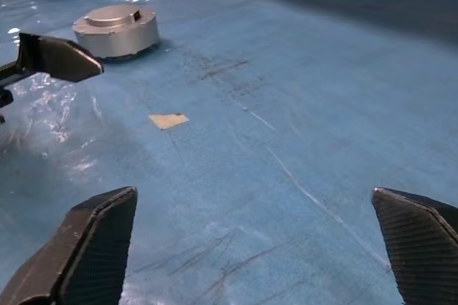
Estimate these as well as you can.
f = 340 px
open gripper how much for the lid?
about 8.9cm
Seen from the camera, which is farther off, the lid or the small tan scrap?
the lid
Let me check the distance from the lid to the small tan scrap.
about 15.2cm
